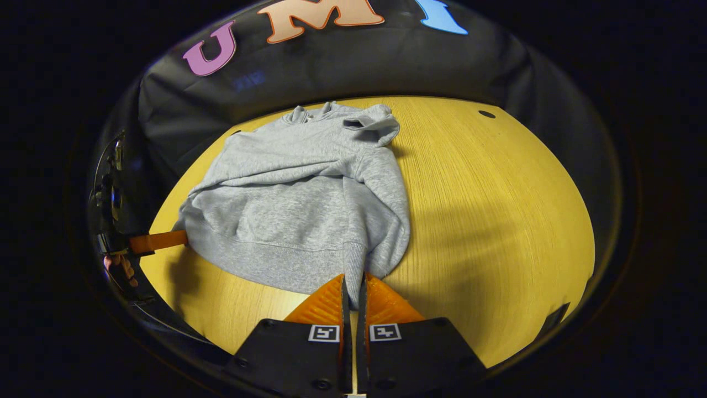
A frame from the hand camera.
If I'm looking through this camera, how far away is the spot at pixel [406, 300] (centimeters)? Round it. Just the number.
13
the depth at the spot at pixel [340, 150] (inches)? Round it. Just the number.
10
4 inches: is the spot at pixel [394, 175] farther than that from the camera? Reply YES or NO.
YES
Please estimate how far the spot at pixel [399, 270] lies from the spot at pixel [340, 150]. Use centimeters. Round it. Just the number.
20
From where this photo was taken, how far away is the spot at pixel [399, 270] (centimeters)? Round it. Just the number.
15
